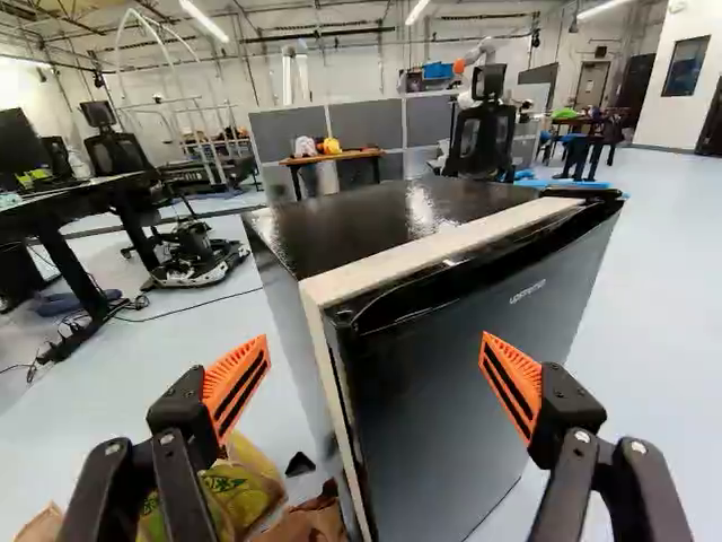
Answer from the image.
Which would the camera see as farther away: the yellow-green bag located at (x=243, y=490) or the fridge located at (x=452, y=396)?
yellow-green bag
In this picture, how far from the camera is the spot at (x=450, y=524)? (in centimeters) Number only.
52.6
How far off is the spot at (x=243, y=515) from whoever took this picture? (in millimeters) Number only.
682
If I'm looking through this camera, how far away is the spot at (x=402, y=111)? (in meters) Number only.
2.906
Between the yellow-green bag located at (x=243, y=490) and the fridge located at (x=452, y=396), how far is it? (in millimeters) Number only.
693
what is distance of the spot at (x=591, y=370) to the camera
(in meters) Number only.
1.061
